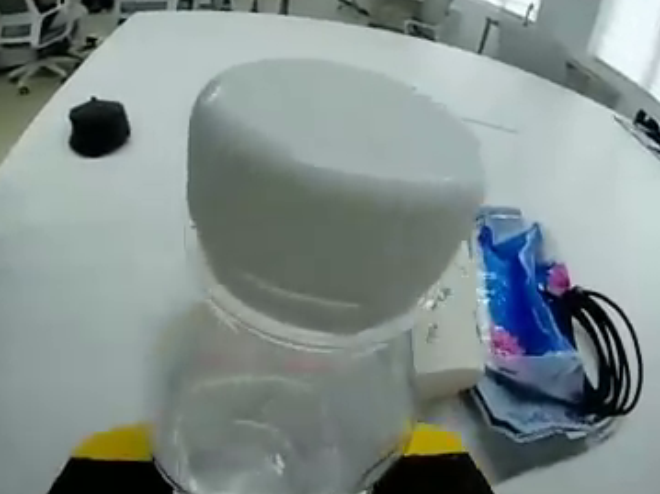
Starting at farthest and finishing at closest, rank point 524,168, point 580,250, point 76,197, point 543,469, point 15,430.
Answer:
point 524,168 → point 580,250 → point 76,197 → point 543,469 → point 15,430

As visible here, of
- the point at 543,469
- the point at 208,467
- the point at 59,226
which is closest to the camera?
the point at 208,467

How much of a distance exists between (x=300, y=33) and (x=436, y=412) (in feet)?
2.63

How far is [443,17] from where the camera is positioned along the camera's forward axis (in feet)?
9.30

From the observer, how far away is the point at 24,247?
0.22 m

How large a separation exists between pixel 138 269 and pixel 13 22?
2.77 meters

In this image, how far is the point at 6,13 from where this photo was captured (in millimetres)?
1513

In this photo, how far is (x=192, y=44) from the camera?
0.60m

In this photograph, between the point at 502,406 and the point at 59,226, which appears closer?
the point at 502,406

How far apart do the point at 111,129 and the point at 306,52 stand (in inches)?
17.94

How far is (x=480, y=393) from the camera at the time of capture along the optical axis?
203mm

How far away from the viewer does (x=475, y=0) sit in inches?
131.53

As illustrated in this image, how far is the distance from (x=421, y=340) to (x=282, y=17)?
983mm

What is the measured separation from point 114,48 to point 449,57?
0.81m

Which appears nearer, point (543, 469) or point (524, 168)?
point (543, 469)

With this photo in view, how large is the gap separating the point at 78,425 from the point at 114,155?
0.25 meters

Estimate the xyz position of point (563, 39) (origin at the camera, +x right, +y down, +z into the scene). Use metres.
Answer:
(2.025, -1.694, 2.471)

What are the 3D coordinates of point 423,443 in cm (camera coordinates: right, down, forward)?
(2.6, 5.0, 9.0)

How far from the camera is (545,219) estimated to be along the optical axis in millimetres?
401

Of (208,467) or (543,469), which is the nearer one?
(208,467)

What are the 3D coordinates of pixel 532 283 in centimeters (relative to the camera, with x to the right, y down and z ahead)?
(14.4, 2.5, 24.8)

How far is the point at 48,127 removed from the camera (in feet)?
1.09

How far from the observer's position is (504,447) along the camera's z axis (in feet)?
0.65
